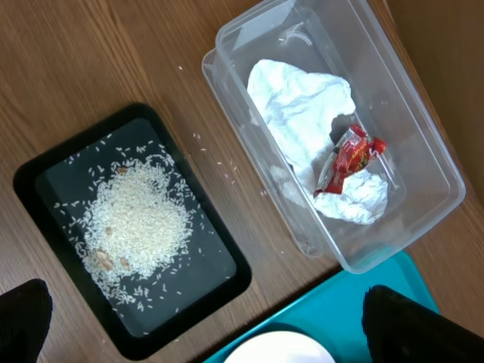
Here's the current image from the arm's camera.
how far is the black tray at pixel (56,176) off the gripper centerline, left or right? Give it in m. Use signs: + is right.
-0.192
Along the approach direction, how far must the gripper still advance to reach the black tray? Give it in m.
0.300
